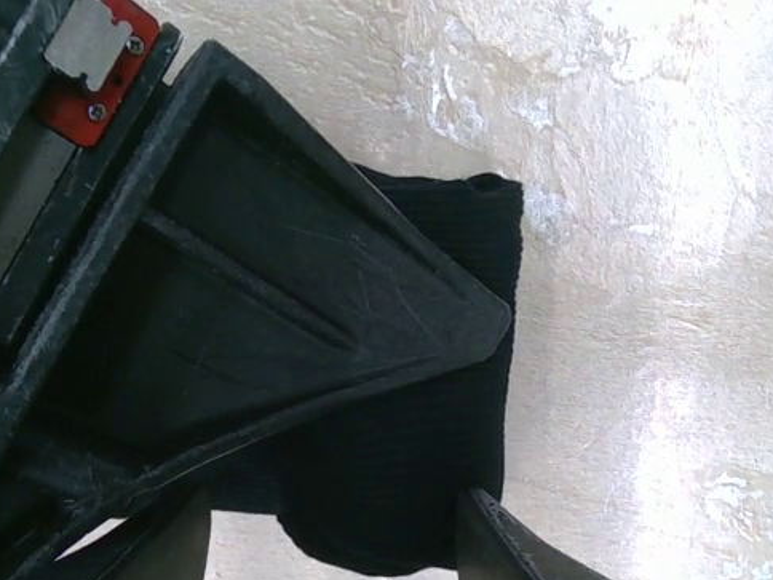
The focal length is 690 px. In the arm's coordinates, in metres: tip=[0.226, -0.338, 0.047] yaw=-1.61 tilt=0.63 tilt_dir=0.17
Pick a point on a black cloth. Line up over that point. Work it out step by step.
Black cloth: at (358, 478)
Spot straight below the gripper: (336, 489)
Gap right in the image ≈ 0.005 m
Gap up in the image ≈ 0.003 m
Image right, in the arm's axes = (cos(yaw), sin(yaw)) = (cos(-1.61), sin(-1.61)) = (-0.039, -0.999)
Image up, in the arm's axes = (-sin(yaw), cos(yaw)) = (0.999, -0.039)
Move = gap right · image right + gap up · image up = 0.005 · (-0.039, -0.999) + 0.003 · (0.999, -0.039) = (0.003, -0.005) m
Goal = tip + move = (0.226, -0.338) + (0.003, -0.005) = (0.229, -0.343) m
Distance to move = √(0.003² + (-0.005)²) = 0.006 m
Lined up before the move (within 0.02 m)? 0.006 < 0.02, so yes
